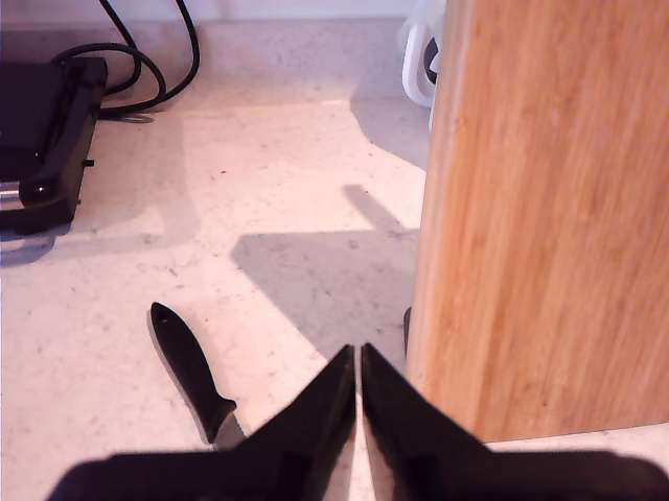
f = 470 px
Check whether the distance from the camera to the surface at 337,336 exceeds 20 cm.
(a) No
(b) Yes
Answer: (b)
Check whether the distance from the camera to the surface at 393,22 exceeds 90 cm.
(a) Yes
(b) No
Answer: (b)
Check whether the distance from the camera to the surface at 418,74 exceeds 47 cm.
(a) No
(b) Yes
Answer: (b)
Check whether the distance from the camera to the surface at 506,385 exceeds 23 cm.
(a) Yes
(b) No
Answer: (a)
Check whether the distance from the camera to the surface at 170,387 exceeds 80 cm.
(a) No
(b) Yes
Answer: (a)
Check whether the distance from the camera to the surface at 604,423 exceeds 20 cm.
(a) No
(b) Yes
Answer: (b)
